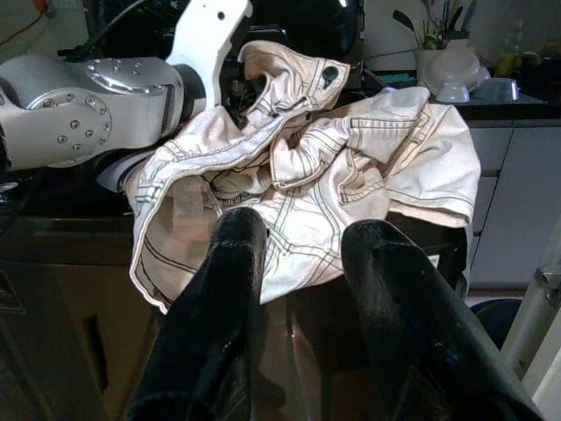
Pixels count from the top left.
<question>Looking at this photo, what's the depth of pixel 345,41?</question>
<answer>The depth of pixel 345,41 is 0.556 m.</answer>
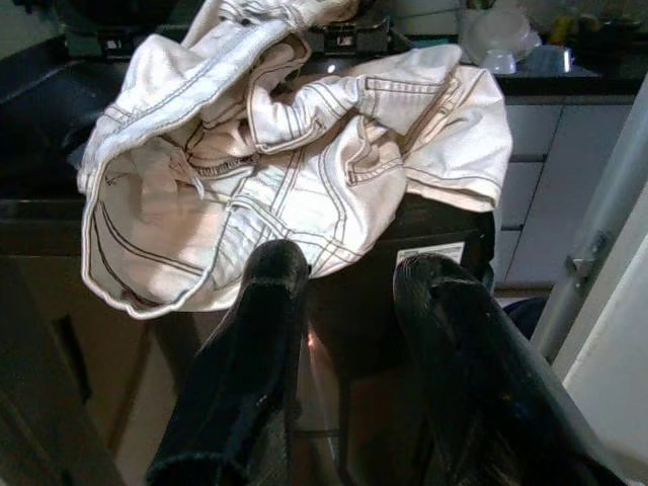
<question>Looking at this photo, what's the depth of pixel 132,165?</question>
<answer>The depth of pixel 132,165 is 0.236 m.</answer>
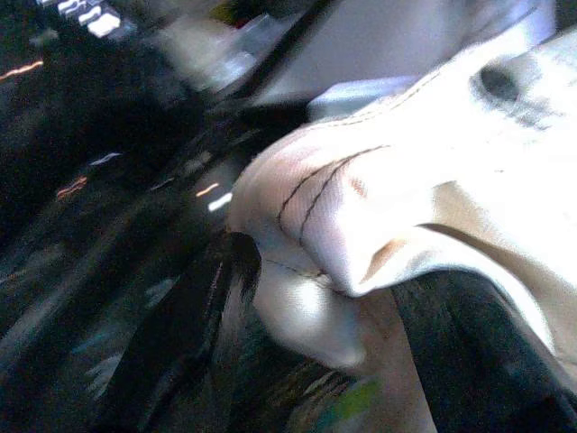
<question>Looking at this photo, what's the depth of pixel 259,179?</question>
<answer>The depth of pixel 259,179 is 0.091 m.</answer>
